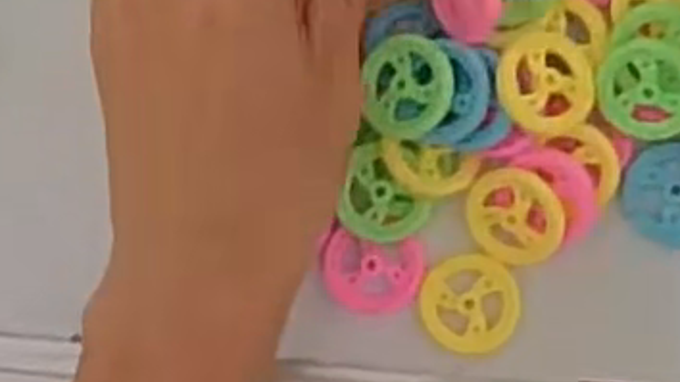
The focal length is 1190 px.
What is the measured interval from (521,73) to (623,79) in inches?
1.19

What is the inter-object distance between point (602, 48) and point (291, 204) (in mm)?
106

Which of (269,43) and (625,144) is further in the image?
(625,144)

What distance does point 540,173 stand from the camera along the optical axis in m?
0.34

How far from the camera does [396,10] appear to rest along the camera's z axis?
0.36 metres

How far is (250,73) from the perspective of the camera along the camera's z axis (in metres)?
0.28

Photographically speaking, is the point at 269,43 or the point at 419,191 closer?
the point at 269,43

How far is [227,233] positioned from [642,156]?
0.425 feet

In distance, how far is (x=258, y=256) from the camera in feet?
0.96

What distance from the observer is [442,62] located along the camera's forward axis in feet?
1.10

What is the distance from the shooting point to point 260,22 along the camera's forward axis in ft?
0.93

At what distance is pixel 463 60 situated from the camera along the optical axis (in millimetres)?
334

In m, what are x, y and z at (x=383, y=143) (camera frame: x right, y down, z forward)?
(0.013, -0.014, 0.347)

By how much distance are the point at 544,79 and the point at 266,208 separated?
93 millimetres

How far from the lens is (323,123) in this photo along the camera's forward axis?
0.30m

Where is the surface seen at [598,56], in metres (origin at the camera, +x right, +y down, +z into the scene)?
(0.074, -0.038, 0.338)

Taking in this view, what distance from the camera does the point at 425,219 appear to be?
1.159 ft

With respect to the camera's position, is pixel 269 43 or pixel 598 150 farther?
pixel 598 150

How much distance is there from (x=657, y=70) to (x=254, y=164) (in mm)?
121

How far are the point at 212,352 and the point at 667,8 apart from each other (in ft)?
0.52

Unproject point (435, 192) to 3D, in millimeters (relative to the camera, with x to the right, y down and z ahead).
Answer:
(28, 1, 348)
